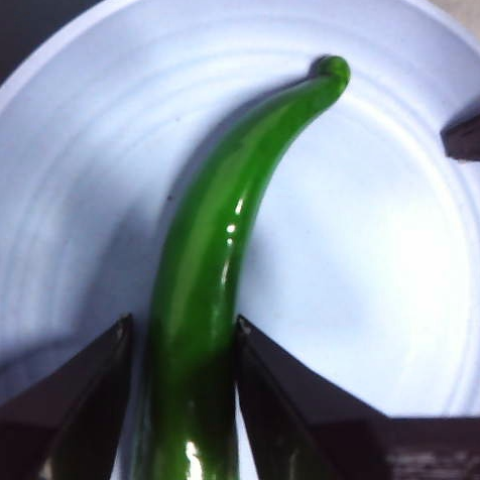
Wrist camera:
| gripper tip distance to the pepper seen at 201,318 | 16 millimeters |
